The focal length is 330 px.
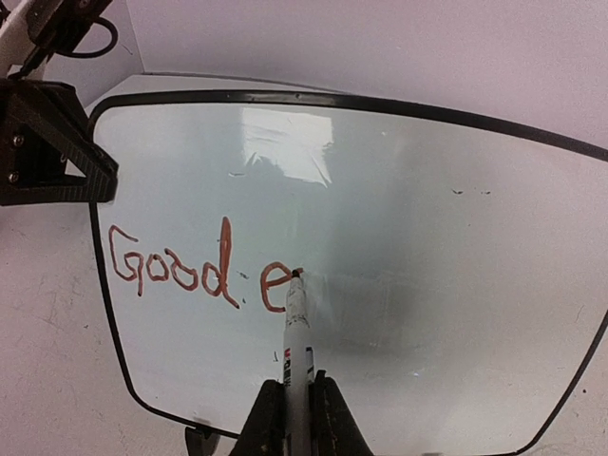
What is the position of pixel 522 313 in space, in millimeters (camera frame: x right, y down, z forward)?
(112, 42, 132)

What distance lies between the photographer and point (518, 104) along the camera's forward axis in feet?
1.474

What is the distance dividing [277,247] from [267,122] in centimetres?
5.4

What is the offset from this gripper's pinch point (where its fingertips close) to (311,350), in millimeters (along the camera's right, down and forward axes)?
(3, -10, 13)

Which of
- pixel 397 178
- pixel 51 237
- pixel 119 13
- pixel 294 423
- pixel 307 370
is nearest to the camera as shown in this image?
pixel 294 423

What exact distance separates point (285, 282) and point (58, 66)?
73.3cm

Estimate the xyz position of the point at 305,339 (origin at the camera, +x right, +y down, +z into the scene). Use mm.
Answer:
(3, 38, 110)

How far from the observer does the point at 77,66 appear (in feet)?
1.850

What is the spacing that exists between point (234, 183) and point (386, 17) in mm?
489

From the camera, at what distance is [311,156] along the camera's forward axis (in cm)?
12.8

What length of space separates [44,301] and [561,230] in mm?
447

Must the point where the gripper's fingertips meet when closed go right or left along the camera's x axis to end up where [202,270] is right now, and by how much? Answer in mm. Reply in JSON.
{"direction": "left", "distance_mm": 47}

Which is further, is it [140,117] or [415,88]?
[415,88]

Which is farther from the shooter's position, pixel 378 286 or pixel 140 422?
pixel 140 422

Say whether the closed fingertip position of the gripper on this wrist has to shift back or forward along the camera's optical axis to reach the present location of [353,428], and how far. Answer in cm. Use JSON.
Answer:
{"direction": "back", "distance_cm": 2.8}

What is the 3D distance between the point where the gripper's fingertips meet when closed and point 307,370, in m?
0.008

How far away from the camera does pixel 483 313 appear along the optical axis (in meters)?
0.136

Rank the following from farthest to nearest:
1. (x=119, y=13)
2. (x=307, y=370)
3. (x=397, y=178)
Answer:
(x=119, y=13) > (x=397, y=178) > (x=307, y=370)

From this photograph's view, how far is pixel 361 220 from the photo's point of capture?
133 mm

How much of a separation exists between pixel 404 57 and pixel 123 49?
0.668 metres

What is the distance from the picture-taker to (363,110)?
0.119 metres

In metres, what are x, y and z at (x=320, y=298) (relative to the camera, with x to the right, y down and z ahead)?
(0.011, 0.031, 0.147)

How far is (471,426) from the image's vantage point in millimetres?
158

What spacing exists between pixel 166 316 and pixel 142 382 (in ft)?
0.229

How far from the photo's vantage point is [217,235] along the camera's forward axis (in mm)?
146

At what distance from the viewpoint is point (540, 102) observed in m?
0.424

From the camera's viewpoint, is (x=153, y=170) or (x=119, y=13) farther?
(x=119, y=13)
